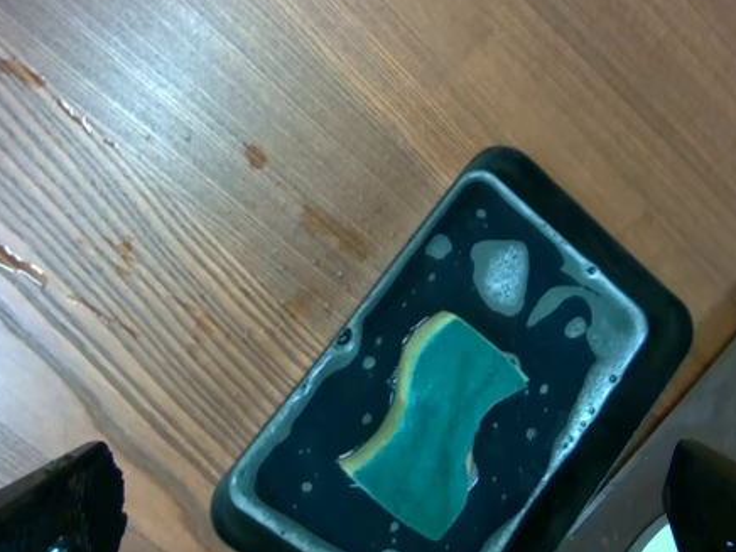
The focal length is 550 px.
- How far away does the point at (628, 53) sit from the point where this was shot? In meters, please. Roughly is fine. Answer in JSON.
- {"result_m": 0.38}
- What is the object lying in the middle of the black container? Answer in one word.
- Sponge
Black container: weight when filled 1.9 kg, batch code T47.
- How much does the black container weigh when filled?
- The black container weighs 1.9 kg when filled.
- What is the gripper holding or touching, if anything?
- The gripper does not appear to be holding or touching anything.
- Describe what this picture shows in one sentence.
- A green and yellow sponge sits in a black tray of soapy water on a wooden surface with some wet patches, with dark gripper fingers at the lower corners.
